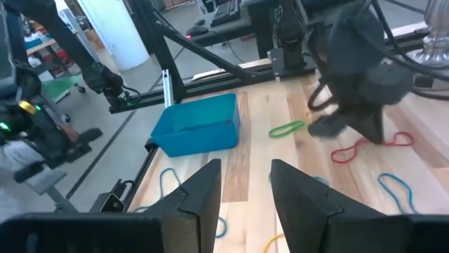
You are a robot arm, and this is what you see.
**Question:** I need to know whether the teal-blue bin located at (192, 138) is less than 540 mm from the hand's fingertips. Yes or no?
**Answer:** yes

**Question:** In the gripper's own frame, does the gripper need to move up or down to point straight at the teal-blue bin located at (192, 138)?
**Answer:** down

